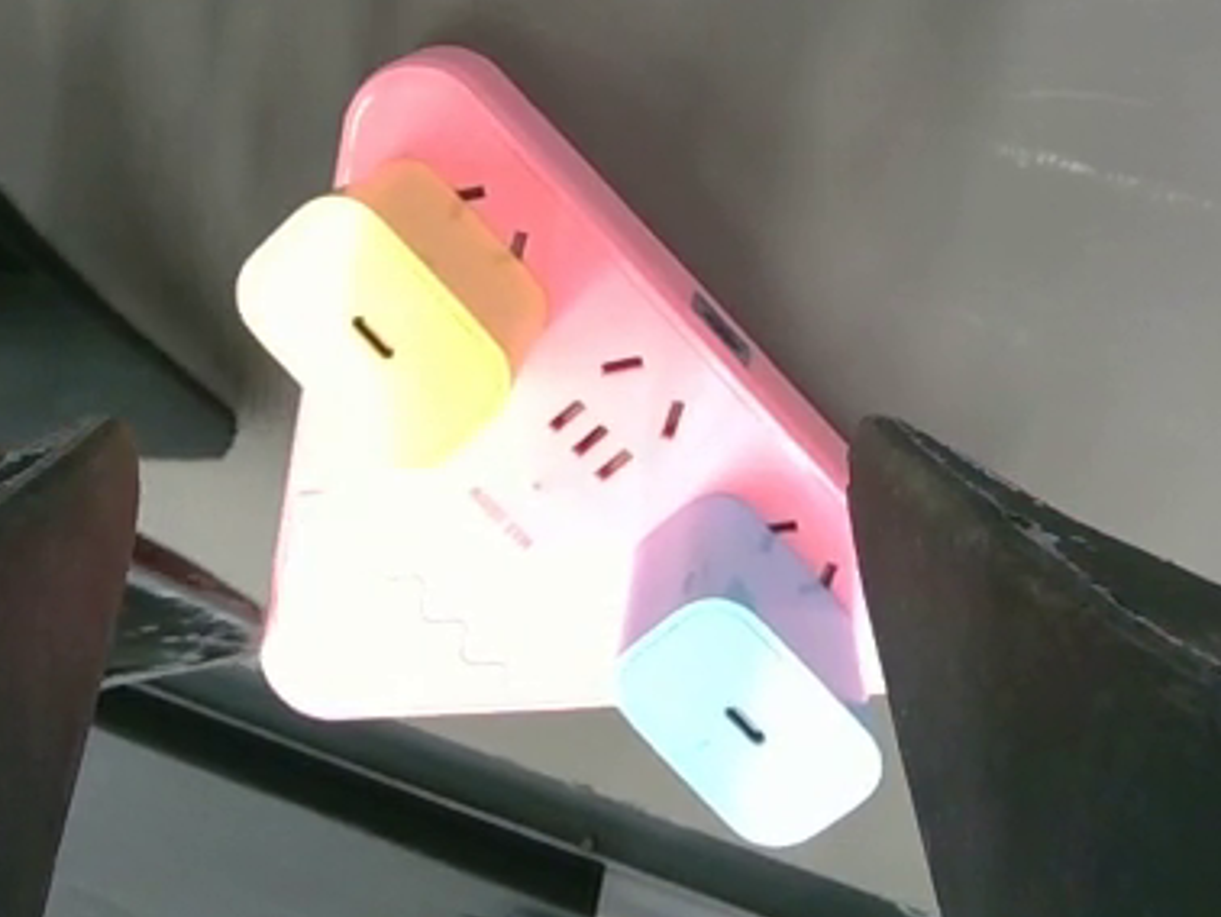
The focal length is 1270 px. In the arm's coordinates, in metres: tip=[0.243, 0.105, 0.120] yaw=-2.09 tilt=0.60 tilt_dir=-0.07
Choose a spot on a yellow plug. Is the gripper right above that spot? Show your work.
Yellow plug: pixel (389, 301)
Where the gripper would land: (635, 234)
Error right in the picture: about -0.027 m
Error up in the picture: about 0.002 m
Picture right, in the arm's axes = (cos(yaw), sin(yaw)) = (cos(-2.09), sin(-2.09)) = (-0.496, -0.868)
Picture up, in the arm's axes = (-sin(yaw), cos(yaw)) = (0.868, -0.496)
Move = error right * picture right + error up * picture up = -0.027 * (-0.496, -0.868) + 0.002 * (0.868, -0.496) = (0.015, 0.022) m
New position = tip + move = (0.243, 0.105) + (0.015, 0.022) = (0.258, 0.127) m
Length of the move = sqrt(0.015^2 + 0.022^2) = 0.027 m
Lined up (within 0.02 m)? 0.027 >= 0.02, so no
